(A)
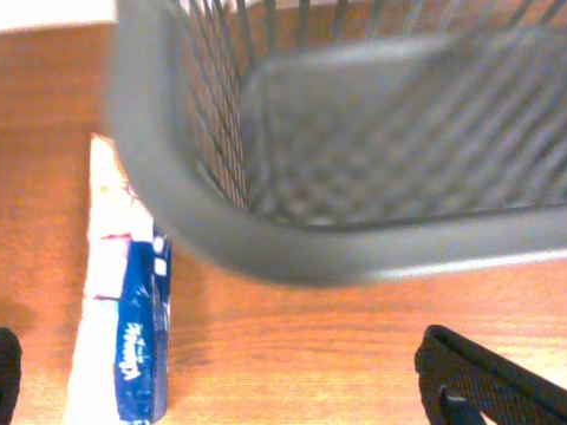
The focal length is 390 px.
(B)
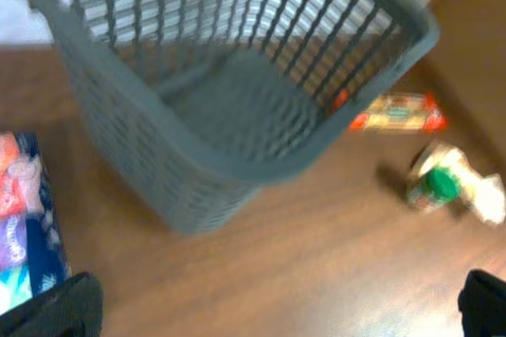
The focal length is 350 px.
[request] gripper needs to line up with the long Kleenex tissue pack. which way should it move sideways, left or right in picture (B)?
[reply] Left.
